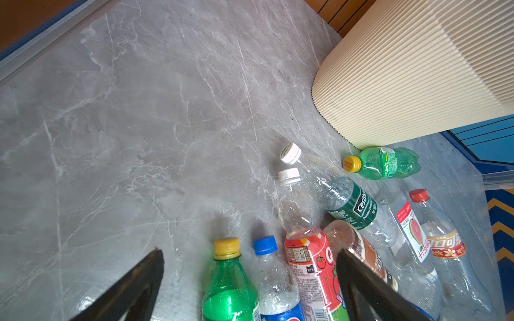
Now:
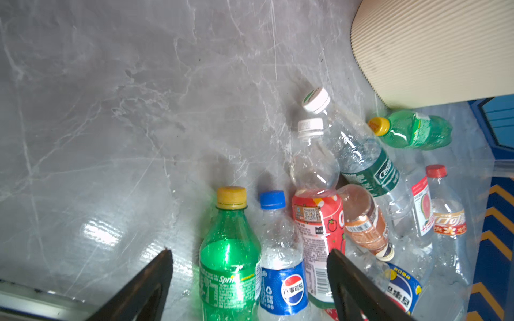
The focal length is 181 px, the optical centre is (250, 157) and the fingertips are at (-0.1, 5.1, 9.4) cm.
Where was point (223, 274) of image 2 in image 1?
out of view
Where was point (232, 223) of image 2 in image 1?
[228, 272]
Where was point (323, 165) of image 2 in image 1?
[304, 207]
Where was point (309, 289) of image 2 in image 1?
out of view
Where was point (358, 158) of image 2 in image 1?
[335, 196]
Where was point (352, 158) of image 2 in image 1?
[331, 196]
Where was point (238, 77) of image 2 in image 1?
[225, 144]
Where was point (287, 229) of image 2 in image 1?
[281, 272]
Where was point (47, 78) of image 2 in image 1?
[79, 172]
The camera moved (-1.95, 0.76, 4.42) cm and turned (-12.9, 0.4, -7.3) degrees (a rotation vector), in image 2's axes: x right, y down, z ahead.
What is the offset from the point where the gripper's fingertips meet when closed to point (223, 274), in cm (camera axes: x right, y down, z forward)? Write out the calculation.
In image 1: out of view, so can't triangulate
Depth ~ 15.5 cm
Right of the camera ~ -2.3 cm
Down from the camera ~ 9.4 cm
Offset = (right, down, depth) - fingertips = (-2.3, 9.4, 15.5) - (-0.1, 5.1, 9.4) = (-2.2, 4.3, 6.1) cm
Between the fingers? no
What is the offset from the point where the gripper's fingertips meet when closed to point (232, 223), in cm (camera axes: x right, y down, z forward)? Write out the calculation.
In image 1: (228, 272)
Lens distortion: small
Corrected for the turn = (228, 272) rotated by (12.9, -0.4, 7.3) degrees = (219, 218)
Shift in x = 219 - 232 = -13 px
Pixels from centre = 219 - 250 = -31 px
Depth = (focal length * move right - pixels from centre * move ahead) / shift = (181 * (-1.95) - (-31) * 4.42) / (-13) = (-352.95 - (-137.02)) / (-13) = -215.93 / (-13) = 16.6 cm
Right of the camera ~ -1.7 cm
Down from the camera ~ 5.7 cm
Offset = (right, down, depth) - fingertips = (-1.7, 5.7, 16.6) - (-0.1, 5.1, 9.4) = (-1.6, 0.6, 7.2) cm
Between the fingers? no
